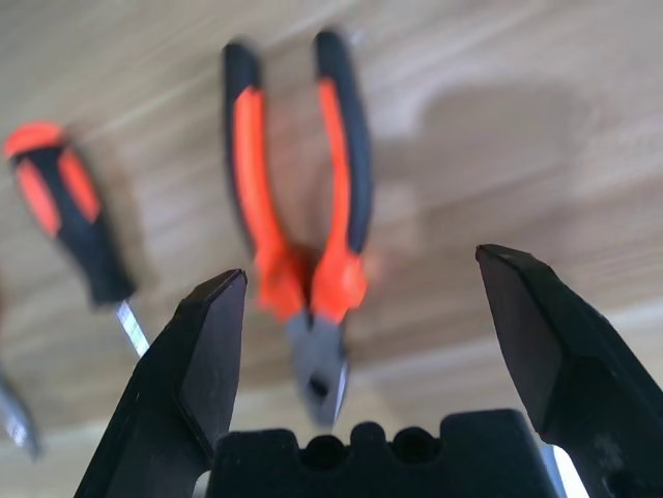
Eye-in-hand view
viewer distance to the spot at pixel x=47, y=94 = 19.6cm.
sensor-to-spot at pixel x=178, y=202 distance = 18.7cm.
the spot at pixel x=88, y=128 depth (from camera) = 19.3cm.
proximity winner the spot at pixel x=293, y=330 vs the spot at pixel x=234, y=370 = The spot at pixel x=234, y=370.
the spot at pixel x=248, y=389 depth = 19.5cm.
Euclidean distance the spot at pixel x=88, y=128 to the spot at pixel x=234, y=370 = 15.4cm.
